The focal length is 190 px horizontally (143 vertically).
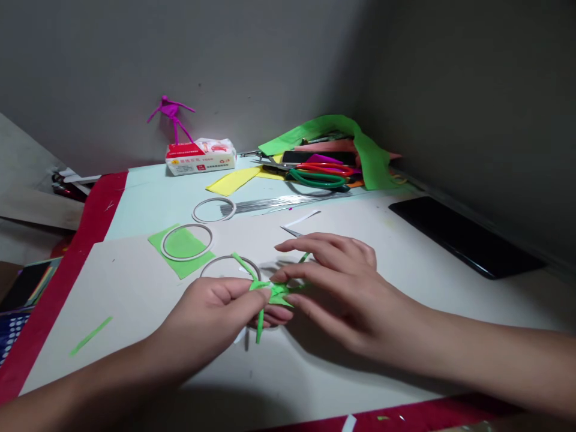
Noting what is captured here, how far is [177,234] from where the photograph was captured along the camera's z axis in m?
0.275

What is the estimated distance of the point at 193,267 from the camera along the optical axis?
23.7 cm

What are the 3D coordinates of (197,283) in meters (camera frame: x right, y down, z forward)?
(-0.080, 0.080, 0.150)

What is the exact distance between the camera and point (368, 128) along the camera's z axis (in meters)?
0.511

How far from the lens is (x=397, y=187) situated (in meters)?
0.419

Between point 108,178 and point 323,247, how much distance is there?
1.962 feet

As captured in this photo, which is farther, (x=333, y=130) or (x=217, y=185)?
(x=333, y=130)

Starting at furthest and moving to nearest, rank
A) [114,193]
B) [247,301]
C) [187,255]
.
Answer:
[114,193] > [187,255] > [247,301]

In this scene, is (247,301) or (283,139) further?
(283,139)

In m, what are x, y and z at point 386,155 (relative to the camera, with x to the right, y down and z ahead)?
(0.190, -0.165, 0.448)

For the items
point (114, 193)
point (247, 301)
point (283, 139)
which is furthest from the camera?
point (283, 139)

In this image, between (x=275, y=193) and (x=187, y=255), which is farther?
(x=275, y=193)

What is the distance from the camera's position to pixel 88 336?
0.162 metres

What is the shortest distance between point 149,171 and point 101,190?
0.135m

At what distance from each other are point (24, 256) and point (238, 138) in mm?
1625

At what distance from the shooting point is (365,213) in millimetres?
348

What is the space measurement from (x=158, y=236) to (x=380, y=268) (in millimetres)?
329

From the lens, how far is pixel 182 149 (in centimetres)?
38.6

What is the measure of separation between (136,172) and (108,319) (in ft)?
1.433

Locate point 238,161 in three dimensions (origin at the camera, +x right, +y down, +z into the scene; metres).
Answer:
(-0.136, -0.197, 0.490)

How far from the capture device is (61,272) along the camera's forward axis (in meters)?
0.211

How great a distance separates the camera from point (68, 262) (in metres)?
0.227

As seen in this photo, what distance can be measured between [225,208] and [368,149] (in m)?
0.336
